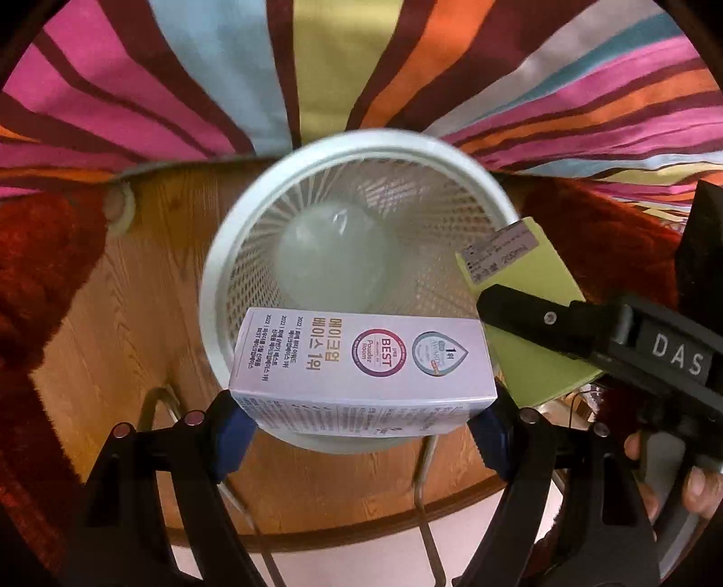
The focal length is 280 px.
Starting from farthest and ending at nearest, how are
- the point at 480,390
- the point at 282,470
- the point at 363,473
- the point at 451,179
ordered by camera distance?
the point at 363,473
the point at 282,470
the point at 451,179
the point at 480,390

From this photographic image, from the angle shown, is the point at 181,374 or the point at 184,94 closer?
the point at 184,94

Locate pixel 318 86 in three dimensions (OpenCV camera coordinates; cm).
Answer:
(-1.9, -9.2, 9.7)

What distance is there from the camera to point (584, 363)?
0.239 ft

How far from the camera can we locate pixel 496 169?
0.888 ft

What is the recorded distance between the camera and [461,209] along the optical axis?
21.8 centimetres

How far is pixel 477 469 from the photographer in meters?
0.719

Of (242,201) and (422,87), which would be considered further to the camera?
(242,201)

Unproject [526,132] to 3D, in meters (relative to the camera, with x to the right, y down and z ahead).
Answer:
(0.109, -0.107, 0.138)

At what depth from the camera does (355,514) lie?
63.3 cm

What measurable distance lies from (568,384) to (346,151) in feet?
0.515

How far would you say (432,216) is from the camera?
26.1 cm

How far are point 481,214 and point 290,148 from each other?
16.2 centimetres

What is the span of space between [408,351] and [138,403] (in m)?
0.564

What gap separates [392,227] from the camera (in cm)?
30.8

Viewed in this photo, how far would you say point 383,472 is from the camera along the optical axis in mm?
586

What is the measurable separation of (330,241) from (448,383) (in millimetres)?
244

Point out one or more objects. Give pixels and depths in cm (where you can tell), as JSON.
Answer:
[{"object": "striped multicoloured bedcover", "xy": [181, 81]}, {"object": "wooden floor", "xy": [136, 316], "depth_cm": 33.3}, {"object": "white mesh waste basket", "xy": [217, 280]}, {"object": "red shaggy rug", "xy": [41, 262]}, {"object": "green box", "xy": [533, 280], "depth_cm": 10.2}]
